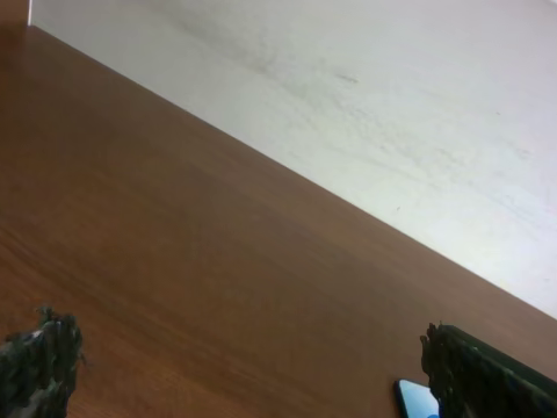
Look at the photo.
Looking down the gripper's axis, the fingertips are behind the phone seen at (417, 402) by 0.156 m.
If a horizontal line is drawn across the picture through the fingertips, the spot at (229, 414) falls below it.
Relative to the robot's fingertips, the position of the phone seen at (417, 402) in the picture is lower.
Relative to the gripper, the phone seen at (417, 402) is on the right.
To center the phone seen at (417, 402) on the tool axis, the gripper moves 0.142 m right and 0.231 m down.
